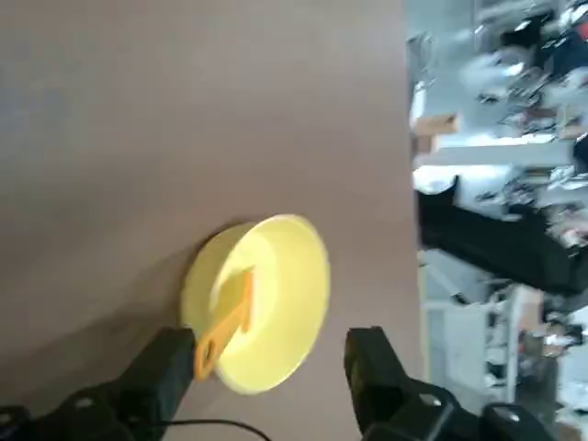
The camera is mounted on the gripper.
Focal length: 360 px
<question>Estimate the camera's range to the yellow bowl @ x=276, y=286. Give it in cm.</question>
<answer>29.3 cm</answer>
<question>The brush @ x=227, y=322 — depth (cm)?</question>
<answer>19.8 cm</answer>
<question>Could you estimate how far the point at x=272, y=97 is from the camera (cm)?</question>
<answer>28.6 cm</answer>
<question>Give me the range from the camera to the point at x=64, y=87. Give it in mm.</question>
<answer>170 mm</answer>
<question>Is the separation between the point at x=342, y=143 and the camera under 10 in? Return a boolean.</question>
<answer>false</answer>
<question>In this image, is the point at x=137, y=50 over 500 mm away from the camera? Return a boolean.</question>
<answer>false</answer>
